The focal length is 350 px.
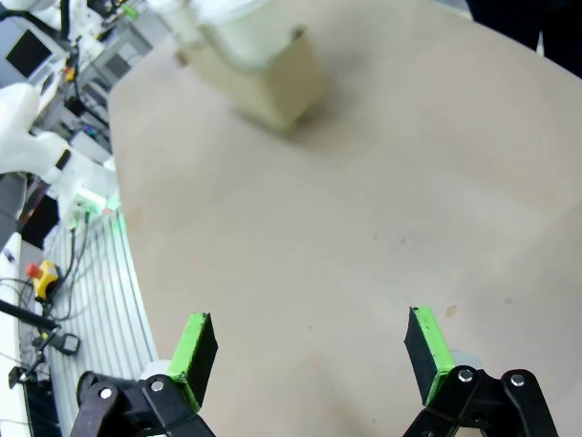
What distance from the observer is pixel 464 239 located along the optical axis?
28.0 centimetres

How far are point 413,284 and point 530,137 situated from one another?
0.647ft

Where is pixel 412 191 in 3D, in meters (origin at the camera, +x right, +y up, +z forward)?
(0.118, 0.027, 0.325)

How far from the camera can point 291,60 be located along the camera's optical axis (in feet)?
1.16

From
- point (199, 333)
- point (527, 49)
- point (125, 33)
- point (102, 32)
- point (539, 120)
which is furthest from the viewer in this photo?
point (102, 32)

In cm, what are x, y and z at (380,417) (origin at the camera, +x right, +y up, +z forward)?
(7.2, -16.0, 24.3)

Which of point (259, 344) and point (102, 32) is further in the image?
point (102, 32)

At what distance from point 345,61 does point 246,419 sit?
46.4 centimetres

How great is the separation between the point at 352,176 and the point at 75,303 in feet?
2.45

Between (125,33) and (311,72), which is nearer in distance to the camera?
(311,72)

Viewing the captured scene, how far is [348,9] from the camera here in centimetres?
53.1

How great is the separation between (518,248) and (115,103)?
36.09 inches

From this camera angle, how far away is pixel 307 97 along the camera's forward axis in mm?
400

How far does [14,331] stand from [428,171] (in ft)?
3.16

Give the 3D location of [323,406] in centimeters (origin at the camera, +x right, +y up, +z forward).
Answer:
(2.7, -16.1, 26.8)

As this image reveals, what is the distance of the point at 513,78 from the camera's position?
0.33 m

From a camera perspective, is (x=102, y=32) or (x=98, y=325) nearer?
(x=98, y=325)

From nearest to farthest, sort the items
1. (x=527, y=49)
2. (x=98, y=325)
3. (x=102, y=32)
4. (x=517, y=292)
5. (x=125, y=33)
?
(x=517, y=292) < (x=527, y=49) < (x=98, y=325) < (x=125, y=33) < (x=102, y=32)

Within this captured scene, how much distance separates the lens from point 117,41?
5.804ft

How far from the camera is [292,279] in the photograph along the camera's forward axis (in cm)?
34.0

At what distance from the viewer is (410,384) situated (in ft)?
0.81

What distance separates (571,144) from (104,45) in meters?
2.42

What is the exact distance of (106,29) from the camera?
213.6 cm
